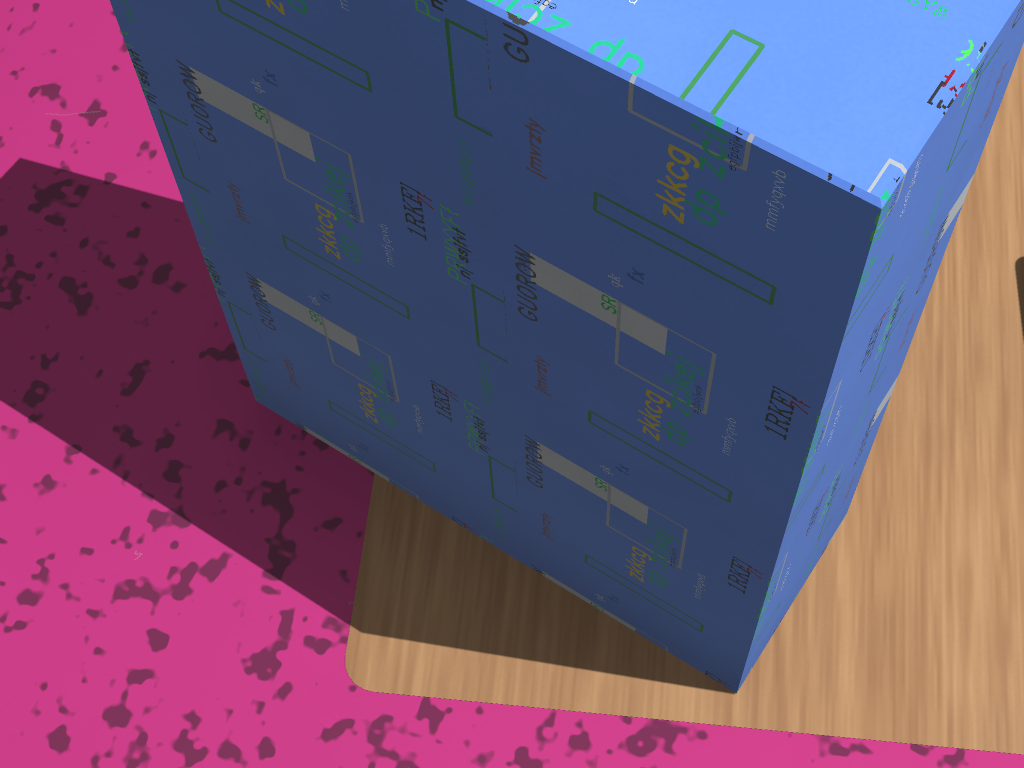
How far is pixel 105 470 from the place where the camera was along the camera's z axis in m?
0.432

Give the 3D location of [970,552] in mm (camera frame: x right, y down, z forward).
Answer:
(114, 42, 414)

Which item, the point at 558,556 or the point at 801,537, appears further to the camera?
the point at 558,556

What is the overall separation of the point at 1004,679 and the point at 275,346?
0.191 metres

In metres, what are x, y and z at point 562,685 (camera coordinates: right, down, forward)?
(0.012, 0.073, 0.401)

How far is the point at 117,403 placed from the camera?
441mm

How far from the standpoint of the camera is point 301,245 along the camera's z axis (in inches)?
13.26

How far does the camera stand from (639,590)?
38.1cm

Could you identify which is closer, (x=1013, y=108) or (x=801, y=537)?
(x=801, y=537)

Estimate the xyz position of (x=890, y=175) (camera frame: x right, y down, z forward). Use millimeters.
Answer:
(49, -27, 215)

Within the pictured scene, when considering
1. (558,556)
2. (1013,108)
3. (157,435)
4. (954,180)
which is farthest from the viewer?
(1013,108)

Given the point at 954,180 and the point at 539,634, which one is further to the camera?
the point at 539,634

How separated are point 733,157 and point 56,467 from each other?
26.1 cm

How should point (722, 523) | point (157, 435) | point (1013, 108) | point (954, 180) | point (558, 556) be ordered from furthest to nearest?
point (1013, 108) → point (157, 435) → point (558, 556) → point (722, 523) → point (954, 180)

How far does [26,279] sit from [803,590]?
0.226m

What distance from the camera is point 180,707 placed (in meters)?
0.402

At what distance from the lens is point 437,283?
31.3 centimetres

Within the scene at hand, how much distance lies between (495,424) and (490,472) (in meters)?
0.028

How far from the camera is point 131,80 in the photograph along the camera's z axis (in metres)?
0.490

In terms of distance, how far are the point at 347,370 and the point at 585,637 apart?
0.294ft

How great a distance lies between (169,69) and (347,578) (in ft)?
0.504

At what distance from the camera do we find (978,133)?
0.263m

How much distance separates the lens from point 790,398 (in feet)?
0.879
